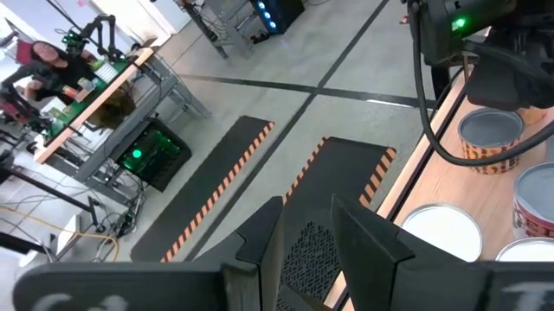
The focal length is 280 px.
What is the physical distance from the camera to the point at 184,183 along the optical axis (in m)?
2.415

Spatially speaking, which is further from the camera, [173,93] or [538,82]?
[173,93]

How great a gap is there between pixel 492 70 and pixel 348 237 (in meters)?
0.274

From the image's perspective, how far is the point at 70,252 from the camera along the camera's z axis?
2667 mm

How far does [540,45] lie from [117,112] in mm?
2861

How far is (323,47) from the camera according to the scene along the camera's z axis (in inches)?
102.43

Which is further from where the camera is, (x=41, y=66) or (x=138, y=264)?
(x=41, y=66)

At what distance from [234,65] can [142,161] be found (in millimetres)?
1682

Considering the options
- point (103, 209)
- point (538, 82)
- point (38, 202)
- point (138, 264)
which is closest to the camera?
point (138, 264)

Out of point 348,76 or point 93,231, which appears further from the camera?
point 93,231

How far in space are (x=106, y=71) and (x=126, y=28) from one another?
2.917 metres

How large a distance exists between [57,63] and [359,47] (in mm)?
2458

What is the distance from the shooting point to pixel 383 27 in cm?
230.8

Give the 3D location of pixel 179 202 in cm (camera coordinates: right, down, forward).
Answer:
(-81.5, 35.8, 228.0)

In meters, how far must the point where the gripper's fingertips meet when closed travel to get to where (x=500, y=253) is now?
0.213

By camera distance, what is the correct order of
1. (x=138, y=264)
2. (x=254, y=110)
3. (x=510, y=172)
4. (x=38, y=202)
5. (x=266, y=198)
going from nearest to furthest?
(x=138, y=264) → (x=510, y=172) → (x=266, y=198) → (x=254, y=110) → (x=38, y=202)

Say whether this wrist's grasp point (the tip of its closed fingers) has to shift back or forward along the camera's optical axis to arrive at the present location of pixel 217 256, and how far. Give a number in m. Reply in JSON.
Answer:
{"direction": "back", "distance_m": 0.049}

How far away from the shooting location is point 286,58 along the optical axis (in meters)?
2.860

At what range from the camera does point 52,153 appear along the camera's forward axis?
82.55 inches

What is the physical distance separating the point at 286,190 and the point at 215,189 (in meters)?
0.645

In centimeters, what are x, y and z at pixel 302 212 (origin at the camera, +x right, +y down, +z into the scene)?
(12.8, 30.0, 157.4)

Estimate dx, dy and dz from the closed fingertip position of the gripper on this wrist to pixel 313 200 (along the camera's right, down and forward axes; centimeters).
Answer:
(18.3, 21.9, 147.6)

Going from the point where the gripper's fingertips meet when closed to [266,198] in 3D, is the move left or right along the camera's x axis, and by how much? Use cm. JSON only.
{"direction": "left", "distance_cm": 9.7}

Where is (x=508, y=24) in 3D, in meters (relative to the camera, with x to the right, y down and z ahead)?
(0.209, -0.123, 0.253)

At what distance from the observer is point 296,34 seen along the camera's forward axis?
3.077m

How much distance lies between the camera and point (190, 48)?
4818mm

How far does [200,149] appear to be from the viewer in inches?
103.08
